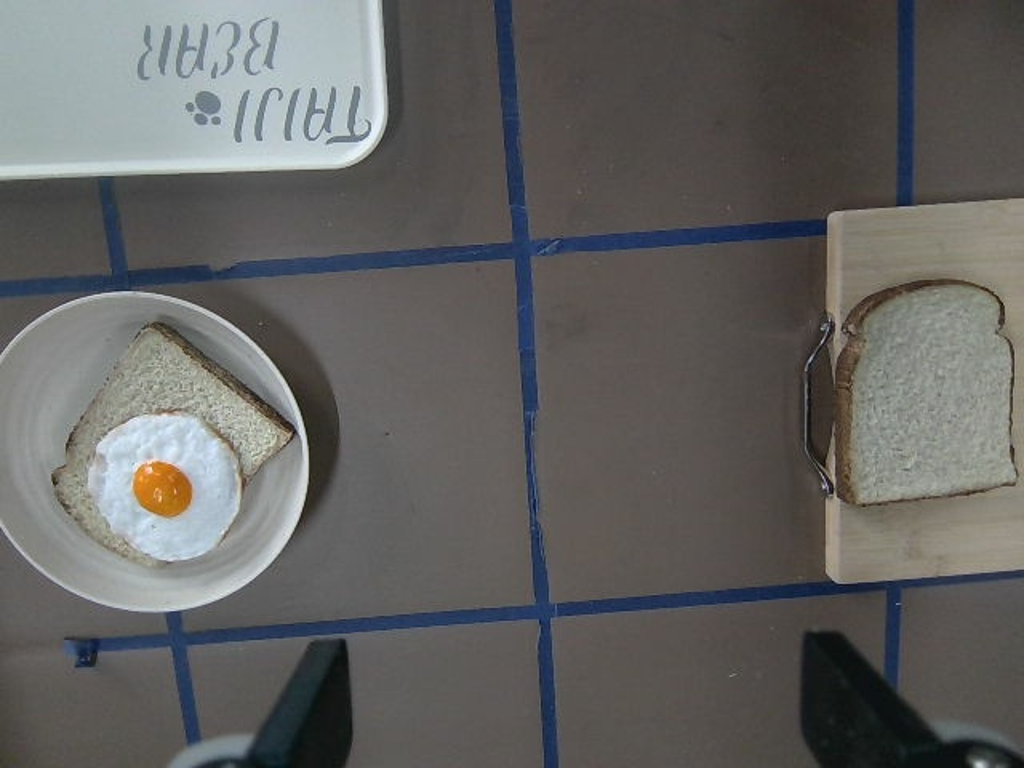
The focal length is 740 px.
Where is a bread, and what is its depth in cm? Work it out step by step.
Location: (925, 360)
Opposite edges: (919, 282), (927, 498)
Size in the image = sqrt((927 - 919)^2 + (498 - 282)^2) = 216 px
True size ≈ 13.3 cm
Distance from the camera = focal length * true size / size in the image = 740 * 13.3 / 216 = 45.6 cm
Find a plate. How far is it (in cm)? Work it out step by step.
Location: (58, 360)
Opposite edges: (154, 295), (154, 610)
Size in the image = 610 - 295 = 315 px
True size ≈ 19.7 cm
Distance from the camera = focal length * true size / size in the image = 740 * 19.7 / 315 = 46.3 cm
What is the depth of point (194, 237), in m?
0.447
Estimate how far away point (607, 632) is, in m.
0.497
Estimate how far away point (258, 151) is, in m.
0.438
